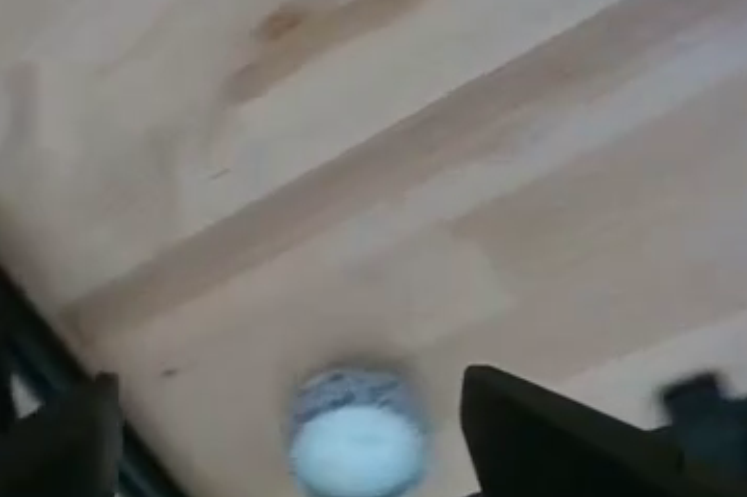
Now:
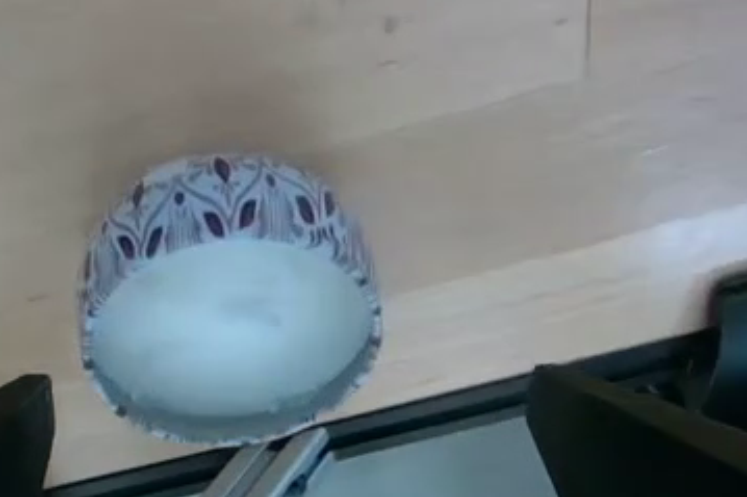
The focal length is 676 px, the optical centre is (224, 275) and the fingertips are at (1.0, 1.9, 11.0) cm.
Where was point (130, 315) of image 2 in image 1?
[307, 448]
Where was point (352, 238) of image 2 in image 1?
[403, 401]
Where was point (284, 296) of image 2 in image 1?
[376, 432]
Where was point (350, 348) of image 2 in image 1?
[411, 458]
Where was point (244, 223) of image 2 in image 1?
[350, 401]
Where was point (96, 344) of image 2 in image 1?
[296, 463]
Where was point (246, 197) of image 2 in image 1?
[349, 390]
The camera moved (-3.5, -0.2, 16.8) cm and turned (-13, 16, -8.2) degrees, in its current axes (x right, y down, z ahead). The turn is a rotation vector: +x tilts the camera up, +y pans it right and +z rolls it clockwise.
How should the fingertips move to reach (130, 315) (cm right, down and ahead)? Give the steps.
In image 1: (307, 448)
Lens distortion: small
Without the rotation = (307, 448) rotated by (13, -16, 8.2) degrees = (103, 288)
Disparity in x = 103 - 130 = -27 px
Pixels from centre = 103 - 224 = -121 px
Depth = (focal length · move right - pixels from centre · move ahead) / disparity = (676 · (-3.5) - (-121) · 16.8) / (-27) = (-2366 - (-2032.8)) / (-27) = -333.2 / (-27) = 12.3 cm
Right of the camera = (x - centre x) · depth / focal length = (130 - 224) · 12.3 / 676 = -1.7 cm
Down from the camera = (y - centre y) · depth / focal length = (315 - 275) · 12.3 / 676 = 0.7 cm
Offset = (right, down, depth) - fingertips = (-1.7, 0.7, 12.3) - (1.0, 1.9, 11.0) = (-2.7, -1.2, 1.3) cm
Between the fingers? no
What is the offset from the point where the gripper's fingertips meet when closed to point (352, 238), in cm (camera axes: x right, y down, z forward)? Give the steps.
In image 1: (403, 401)
Lens distortion: small
Without the rotation = (403, 401) rotated by (13, -16, 8.2) degrees = (201, 254)
Disparity in x = 201 - 352 = -151 px
Pixels from centre = 201 - 224 = -23 px
Depth = (focal length · move right - pixels from centre · move ahead) / disparity = (676 · (-3.5) - (-23) · 16.8) / (-151) = (-2366 - (-386.4)) / (-151) = -1979.6 / (-151) = 13.1 cm
Right of the camera = (x - centre x) · depth / focal length = (352 - 224) · 13.1 / 676 = 2.5 cm
Down from the camera = (y - centre y) · depth / focal length = (238 - 275) · 13.1 / 676 = -0.7 cm
Offset = (right, down, depth) - fingertips = (2.5, -0.7, 13.1) - (1.0, 1.9, 11.0) = (1.5, -2.6, 2.1) cm
Between the fingers? no
